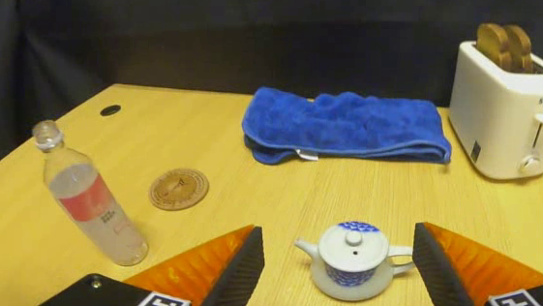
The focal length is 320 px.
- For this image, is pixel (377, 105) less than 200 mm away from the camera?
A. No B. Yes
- A. No
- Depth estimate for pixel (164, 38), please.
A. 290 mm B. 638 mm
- B. 638 mm
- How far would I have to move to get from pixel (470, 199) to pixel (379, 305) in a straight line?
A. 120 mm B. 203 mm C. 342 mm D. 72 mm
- B. 203 mm
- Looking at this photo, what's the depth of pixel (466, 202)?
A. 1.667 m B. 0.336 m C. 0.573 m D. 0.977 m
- B. 0.336 m
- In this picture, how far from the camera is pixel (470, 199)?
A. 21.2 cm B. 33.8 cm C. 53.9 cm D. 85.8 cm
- B. 33.8 cm
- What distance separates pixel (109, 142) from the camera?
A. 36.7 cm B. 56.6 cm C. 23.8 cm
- B. 56.6 cm
